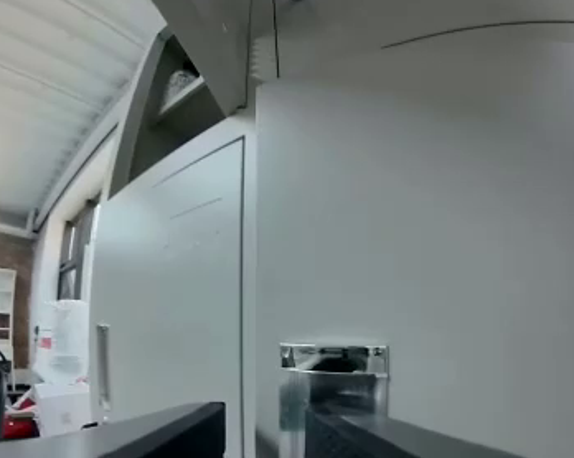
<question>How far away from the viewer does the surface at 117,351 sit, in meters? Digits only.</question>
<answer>0.213</answer>
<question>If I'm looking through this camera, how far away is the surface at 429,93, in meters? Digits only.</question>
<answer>0.129</answer>
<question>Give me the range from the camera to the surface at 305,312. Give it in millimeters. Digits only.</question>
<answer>120</answer>
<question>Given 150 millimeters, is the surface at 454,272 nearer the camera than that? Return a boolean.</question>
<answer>true</answer>
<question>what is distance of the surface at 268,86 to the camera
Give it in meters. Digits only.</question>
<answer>0.196</answer>
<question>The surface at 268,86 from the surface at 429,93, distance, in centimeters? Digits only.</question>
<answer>12.1</answer>
